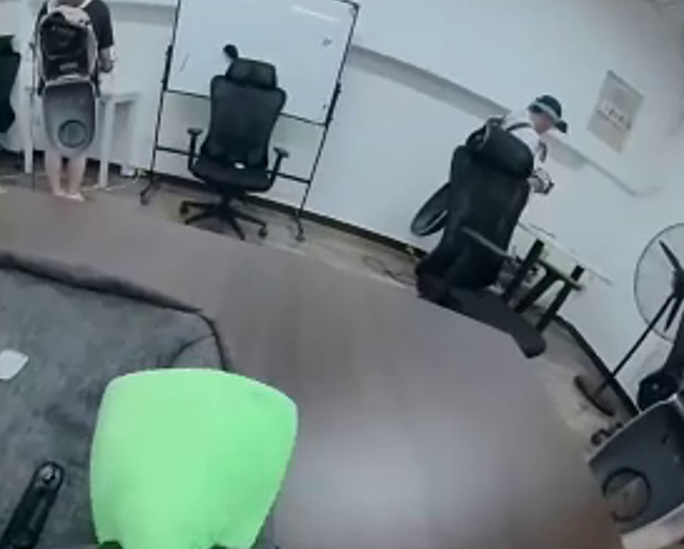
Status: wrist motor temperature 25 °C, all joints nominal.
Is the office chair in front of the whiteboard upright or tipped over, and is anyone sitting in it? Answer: The chair is upright and nobody is sitting in it.
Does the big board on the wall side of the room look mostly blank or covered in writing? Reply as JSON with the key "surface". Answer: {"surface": "mostly blank"}
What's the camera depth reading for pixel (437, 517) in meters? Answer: 0.248m.
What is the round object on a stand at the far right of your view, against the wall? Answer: A standing fan
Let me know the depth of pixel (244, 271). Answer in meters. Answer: 0.449m.
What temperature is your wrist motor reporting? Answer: My wrist motor is reporting 25 °C.
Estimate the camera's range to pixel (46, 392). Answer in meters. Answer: 0.152m.
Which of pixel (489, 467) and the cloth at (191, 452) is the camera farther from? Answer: Pixel (489, 467).
